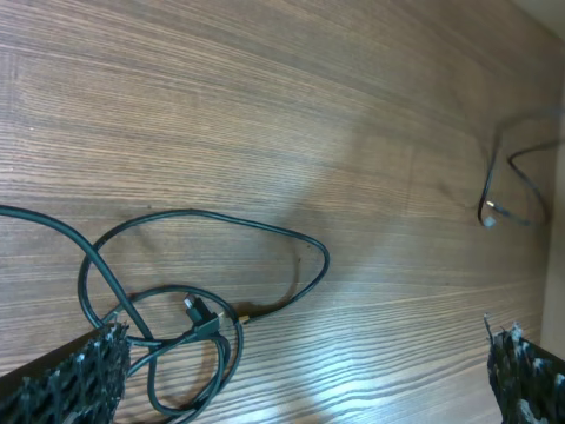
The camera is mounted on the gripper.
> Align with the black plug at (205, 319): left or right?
left
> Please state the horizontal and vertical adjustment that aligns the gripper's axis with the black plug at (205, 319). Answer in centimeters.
left 10.2, then down 17.3
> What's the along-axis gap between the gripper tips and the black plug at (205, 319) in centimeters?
20.4
